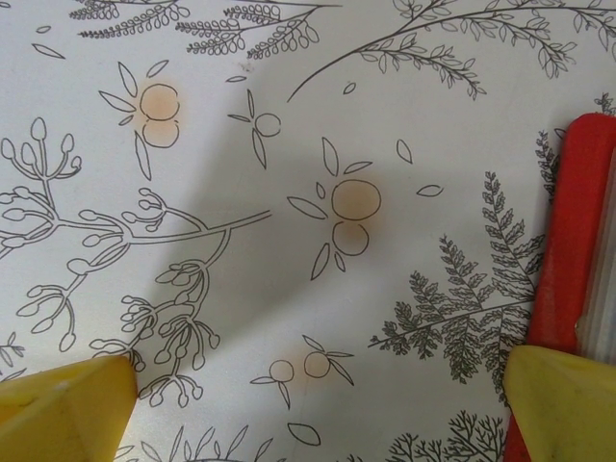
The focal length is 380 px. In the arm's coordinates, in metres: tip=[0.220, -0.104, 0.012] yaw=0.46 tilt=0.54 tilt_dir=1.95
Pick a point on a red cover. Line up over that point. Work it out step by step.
Red cover: at (591, 135)
Going straight down, the gripper lands at: (318, 366)
Error right in the image ~ 0.070 m
Error up in the image ~ 0.057 m
Image right, in the arm's axes = (cos(yaw), sin(yaw)) = (cos(0.46), sin(0.46)) = (0.896, 0.444)
Image up, in the arm's axes = (-sin(yaw), cos(yaw)) = (-0.444, 0.896)
Move = error right * image right + error up * image up = 0.070 * (0.896, 0.444) + 0.057 * (-0.444, 0.896) = (0.037, 0.082) m
Goal = tip + move = (0.220, -0.104) + (0.037, 0.082) = (0.257, -0.022) m
Distance to move = sqrt(0.037**2 + 0.082**2) = 0.090 m
Lined up before the move (within 0.02 m)? 0.090 >= 0.02, so no
